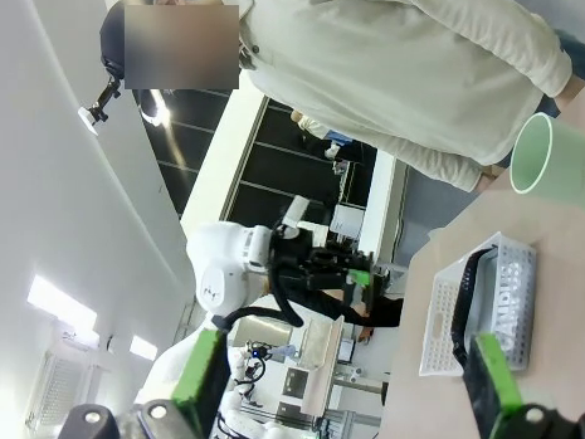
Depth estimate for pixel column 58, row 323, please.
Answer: The camera is 2.563 m from pixel column 58, row 323.
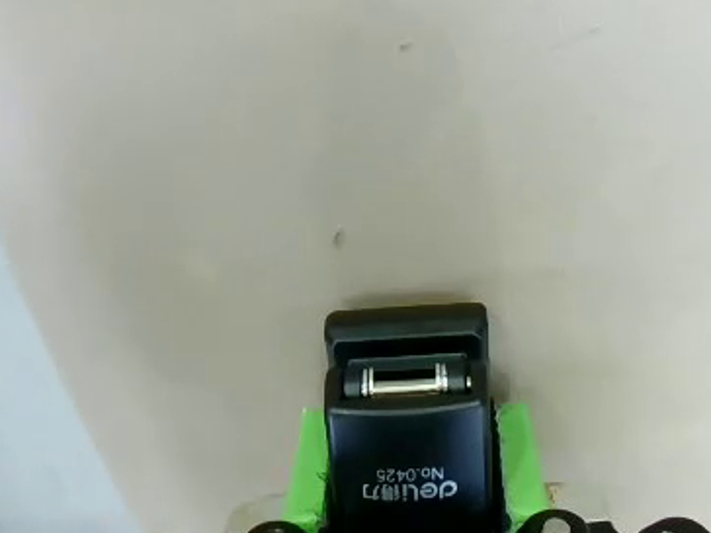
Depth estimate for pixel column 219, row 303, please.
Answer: The camera is 0.152 m from pixel column 219, row 303.
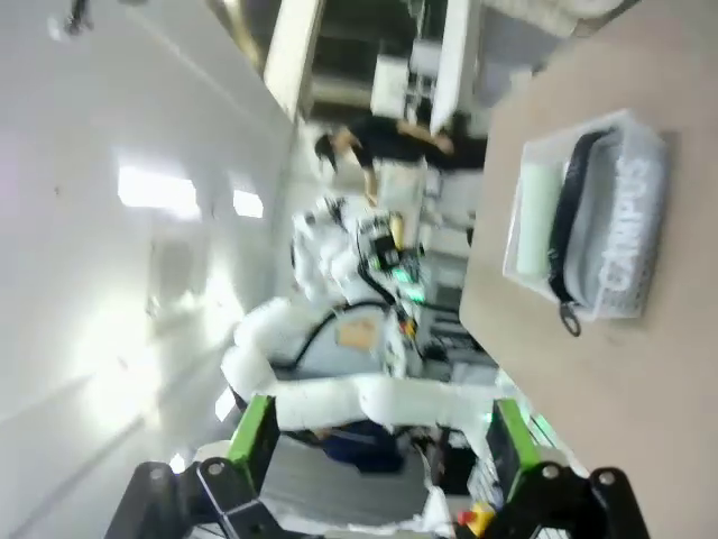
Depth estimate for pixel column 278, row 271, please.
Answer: The camera is 5.503 m from pixel column 278, row 271.
